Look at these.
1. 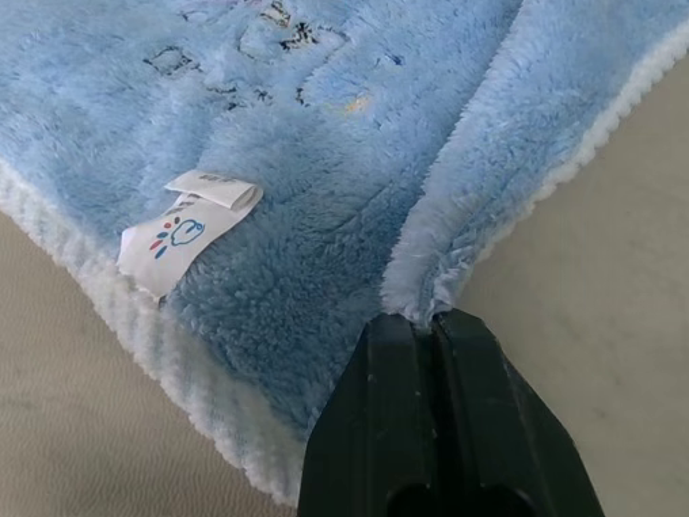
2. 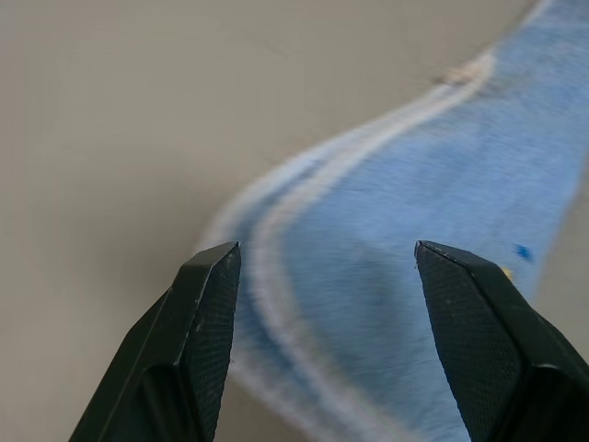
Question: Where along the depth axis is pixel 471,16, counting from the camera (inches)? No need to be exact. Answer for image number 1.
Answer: Approximately 5 inches

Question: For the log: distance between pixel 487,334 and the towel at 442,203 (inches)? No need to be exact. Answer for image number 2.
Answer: Approximately 3 inches

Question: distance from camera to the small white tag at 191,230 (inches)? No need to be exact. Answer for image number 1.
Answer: Approximately 4 inches

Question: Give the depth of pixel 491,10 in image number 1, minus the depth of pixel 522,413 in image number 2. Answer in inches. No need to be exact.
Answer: 3 inches

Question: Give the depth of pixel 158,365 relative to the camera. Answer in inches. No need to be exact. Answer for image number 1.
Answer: Approximately 4 inches

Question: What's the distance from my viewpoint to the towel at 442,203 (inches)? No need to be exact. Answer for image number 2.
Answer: Approximately 6 inches

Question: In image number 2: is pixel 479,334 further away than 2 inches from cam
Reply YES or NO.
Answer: YES

